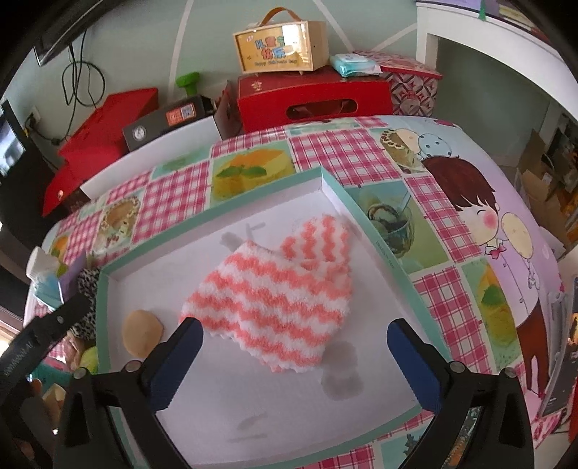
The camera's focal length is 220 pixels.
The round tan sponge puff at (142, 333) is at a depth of 0.162 metres.
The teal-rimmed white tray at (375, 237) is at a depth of 0.171 metres.
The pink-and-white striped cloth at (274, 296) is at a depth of 0.146 metres.
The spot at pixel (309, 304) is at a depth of 0.144 metres.
